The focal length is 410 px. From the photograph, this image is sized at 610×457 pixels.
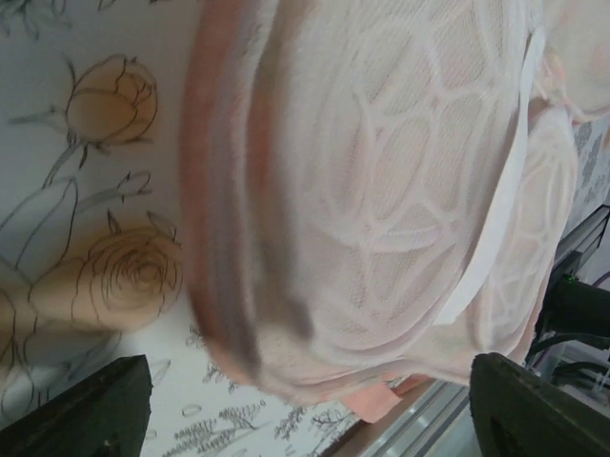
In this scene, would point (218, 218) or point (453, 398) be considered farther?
point (453, 398)

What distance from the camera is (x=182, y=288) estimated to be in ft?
0.35

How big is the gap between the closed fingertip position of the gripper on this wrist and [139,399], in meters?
0.04

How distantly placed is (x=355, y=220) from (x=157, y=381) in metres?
0.07

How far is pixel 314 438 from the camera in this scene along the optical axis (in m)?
0.18

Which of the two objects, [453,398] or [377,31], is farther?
[453,398]

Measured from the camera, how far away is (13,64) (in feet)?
0.22

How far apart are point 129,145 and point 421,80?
9.7 centimetres

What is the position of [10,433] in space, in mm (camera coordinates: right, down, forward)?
(-43, 30, 60)

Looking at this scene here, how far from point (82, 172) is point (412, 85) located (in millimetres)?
103

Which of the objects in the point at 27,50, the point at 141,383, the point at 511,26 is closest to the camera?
the point at 27,50

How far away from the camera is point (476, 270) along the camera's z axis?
18.7 centimetres

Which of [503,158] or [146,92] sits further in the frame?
[503,158]

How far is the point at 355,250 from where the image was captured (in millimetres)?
135

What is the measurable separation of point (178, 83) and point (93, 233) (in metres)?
0.04

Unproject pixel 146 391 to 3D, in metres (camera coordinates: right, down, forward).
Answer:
(-0.036, 0.037, 0.094)

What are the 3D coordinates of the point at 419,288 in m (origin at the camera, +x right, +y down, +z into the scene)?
(0.046, 0.024, 0.166)

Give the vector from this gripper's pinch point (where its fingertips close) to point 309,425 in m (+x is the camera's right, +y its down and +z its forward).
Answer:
(0.001, 0.050, 0.081)

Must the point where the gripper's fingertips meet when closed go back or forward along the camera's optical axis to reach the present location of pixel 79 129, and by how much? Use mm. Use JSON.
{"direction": "back", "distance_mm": 17}

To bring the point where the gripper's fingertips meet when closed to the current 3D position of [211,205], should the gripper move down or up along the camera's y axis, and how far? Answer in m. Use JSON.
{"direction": "up", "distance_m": 0.040}

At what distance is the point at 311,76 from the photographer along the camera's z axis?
102mm

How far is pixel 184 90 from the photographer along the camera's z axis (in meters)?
0.09

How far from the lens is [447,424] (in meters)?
0.33

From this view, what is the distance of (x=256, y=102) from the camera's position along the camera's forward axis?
3.77 inches

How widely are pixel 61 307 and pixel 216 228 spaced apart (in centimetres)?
3.7

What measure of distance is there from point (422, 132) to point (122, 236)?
4.14 inches

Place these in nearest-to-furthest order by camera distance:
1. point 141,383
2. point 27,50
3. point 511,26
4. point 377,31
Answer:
point 27,50
point 141,383
point 377,31
point 511,26
